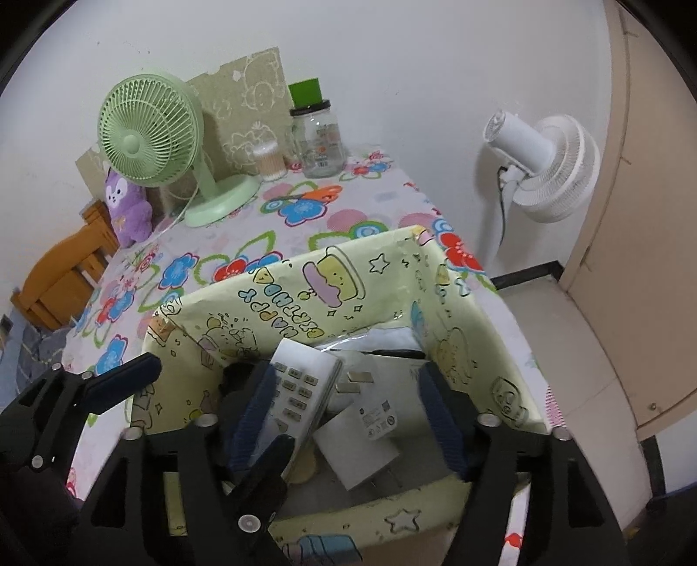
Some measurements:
Q1. From the camera's point of view, how much farther is the spot at column 541, row 184 than the spot at column 465, row 267 (cm)? Number only.
A1. 17

Q2. How far does the spot at column 250, row 288 lie from the point of view of this shot (cm)? Number only.
A2. 16

Q3. Could you check which is nearer to the camera, the spot at column 545, row 269 or the spot at column 241, row 327?
A3. spot at column 241, row 327

Q4. At what distance from the camera does the spot at column 147, row 224 appear (cm)? Number only.
A4. 48

Q5. How far away does the spot at column 123, row 315 sit from the point where this was shot (cm)? Number only.
A5. 32

